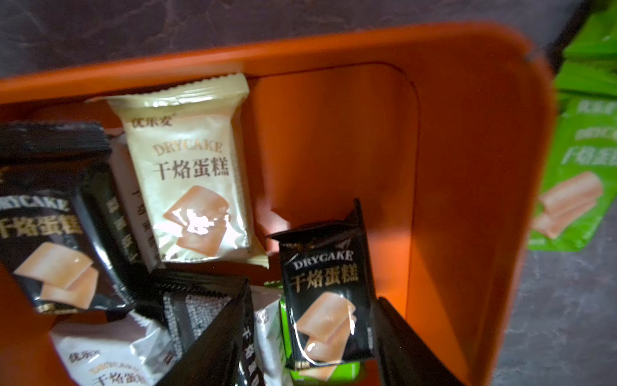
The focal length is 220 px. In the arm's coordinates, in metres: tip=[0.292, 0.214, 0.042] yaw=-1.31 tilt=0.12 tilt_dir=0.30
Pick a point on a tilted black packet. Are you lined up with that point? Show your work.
Tilted black packet: pixel (327, 290)
Where the gripper would land: (305, 307)
Gap right in the picture: about 0.009 m
Gap up in the picture: about 0.007 m
Picture right, in the arm's axes = (cos(yaw), sin(yaw)) = (cos(-1.31), sin(-1.31)) = (0.258, -0.966)
Picture up, in the arm's axes = (-sin(yaw), cos(yaw)) = (0.966, 0.258)
Move = gap right * picture right + gap up * picture up = 0.009 * (0.258, -0.966) + 0.007 * (0.966, 0.258) = (0.009, -0.007) m
Goal = tip + move = (0.292, 0.214) + (0.009, -0.007) = (0.301, 0.207) m
Distance to move = sqrt(0.009^2 + (-0.007)^2) = 0.011 m
Lined up (within 0.02 m)? 0.011 < 0.02, so yes
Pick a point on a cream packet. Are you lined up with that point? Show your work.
Cream packet: pixel (193, 167)
Where the gripper would land: (305, 307)
Gap right in the picture: about -0.047 m
Gap up in the picture: about 0.058 m
Picture right, in the arm's axes = (cos(yaw), sin(yaw)) = (cos(-1.31), sin(-1.31)) = (0.258, -0.966)
Picture up, in the arm's axes = (-sin(yaw), cos(yaw)) = (0.966, 0.258)
Move = gap right * picture right + gap up * picture up = -0.047 * (0.258, -0.966) + 0.058 * (0.966, 0.258) = (0.044, 0.060) m
Goal = tip + move = (0.292, 0.214) + (0.044, 0.060) = (0.336, 0.274) m
Distance to move = sqrt(0.044^2 + 0.060^2) = 0.074 m
Lined up (within 0.02 m)? 0.074 >= 0.02, so no
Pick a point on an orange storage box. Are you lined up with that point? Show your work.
Orange storage box: pixel (467, 167)
Where the gripper would land: (305, 307)
Gap right in the picture: about 0.051 m
Gap up in the picture: about 0.063 m
Picture right, in the arm's axes = (cos(yaw), sin(yaw)) = (cos(-1.31), sin(-1.31)) = (0.258, -0.966)
Picture up, in the arm's axes = (-sin(yaw), cos(yaw)) = (0.966, 0.258)
Move = gap right * picture right + gap up * picture up = 0.051 * (0.258, -0.966) + 0.063 * (0.966, 0.258) = (0.074, -0.033) m
Goal = tip + move = (0.292, 0.214) + (0.074, -0.033) = (0.366, 0.181) m
Distance to move = sqrt(0.074^2 + (-0.033)^2) = 0.081 m
Lined up (within 0.02 m)? 0.081 >= 0.02, so no
